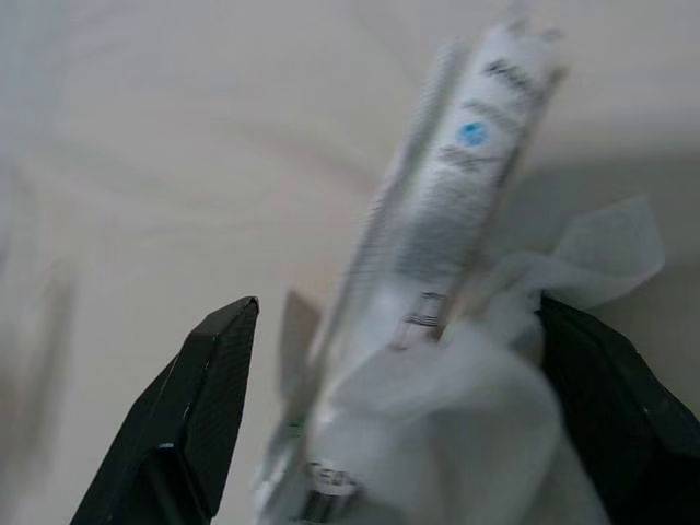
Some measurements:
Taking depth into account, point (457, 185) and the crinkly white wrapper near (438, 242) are 1.3 centimetres apart.
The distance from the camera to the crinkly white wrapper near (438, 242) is 9.3 centimetres.
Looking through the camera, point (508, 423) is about 7.8 centimetres away.
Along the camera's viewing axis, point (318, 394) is 9.4 centimetres out.
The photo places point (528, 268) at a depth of 9.6 centimetres.
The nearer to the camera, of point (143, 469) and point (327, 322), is point (143, 469).
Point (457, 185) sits 9.3 centimetres from the camera.
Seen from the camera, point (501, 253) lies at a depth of 10.6 centimetres.
